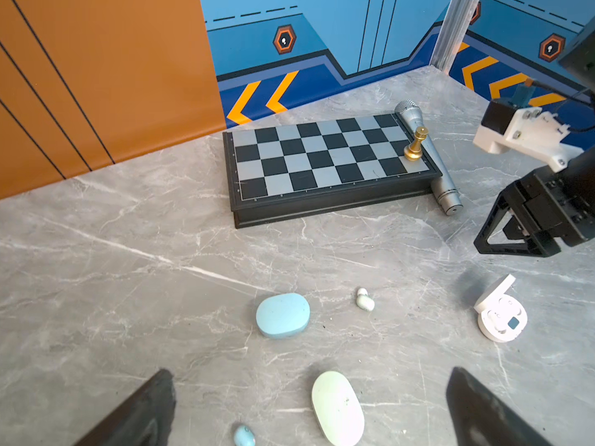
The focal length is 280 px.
Would a leftward sideways sweep of the gripper, in the camera's view, be the direction that could clip the gold pawn?
1: yes 2: no
Answer: 2: no
Suppose the gold pawn moved straight down the image without any sideways drift. Would it end up in the left half of the frame?
1: yes 2: no
Answer: 2: no
